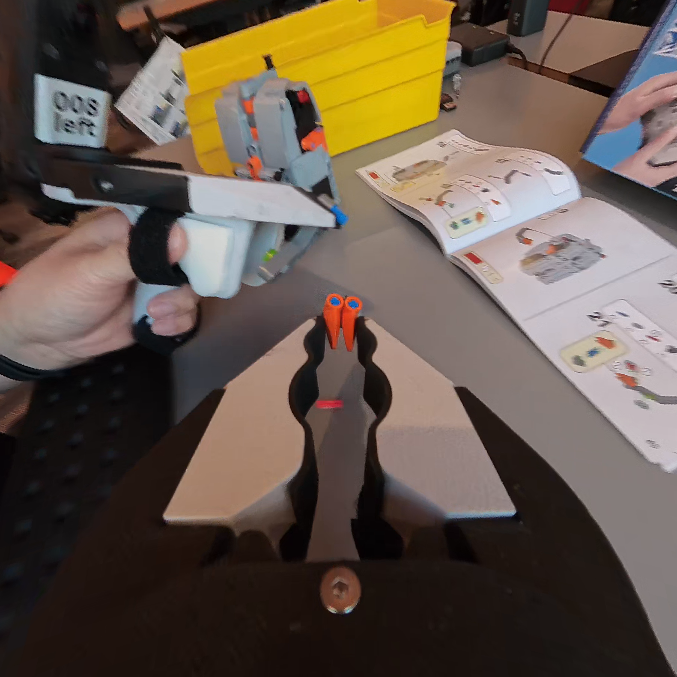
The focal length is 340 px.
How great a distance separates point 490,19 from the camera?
246.8cm

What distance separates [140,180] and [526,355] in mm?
221

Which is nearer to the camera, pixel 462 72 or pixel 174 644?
pixel 174 644

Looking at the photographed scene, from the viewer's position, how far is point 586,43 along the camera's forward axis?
0.477m

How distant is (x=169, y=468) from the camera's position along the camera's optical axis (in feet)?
0.239

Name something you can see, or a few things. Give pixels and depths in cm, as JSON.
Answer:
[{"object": "yellow bin", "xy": [326, 59], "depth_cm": 34.8}]

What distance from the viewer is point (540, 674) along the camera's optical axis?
0.040 m

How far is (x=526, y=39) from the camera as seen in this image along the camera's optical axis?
534 mm

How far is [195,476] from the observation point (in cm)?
7.1

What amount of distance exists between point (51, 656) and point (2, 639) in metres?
0.174

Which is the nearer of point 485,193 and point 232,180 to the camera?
point 232,180

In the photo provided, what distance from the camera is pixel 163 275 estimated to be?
0.564ft

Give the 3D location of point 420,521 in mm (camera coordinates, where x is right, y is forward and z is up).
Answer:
(16, 65, -36)

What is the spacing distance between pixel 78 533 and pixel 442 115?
52.1 cm

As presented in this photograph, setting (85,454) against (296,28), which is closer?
(85,454)

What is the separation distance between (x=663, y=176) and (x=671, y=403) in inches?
6.50

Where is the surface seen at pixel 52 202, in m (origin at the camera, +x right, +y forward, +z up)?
(-0.163, 0.204, 0.077)

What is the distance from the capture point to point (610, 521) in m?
0.148
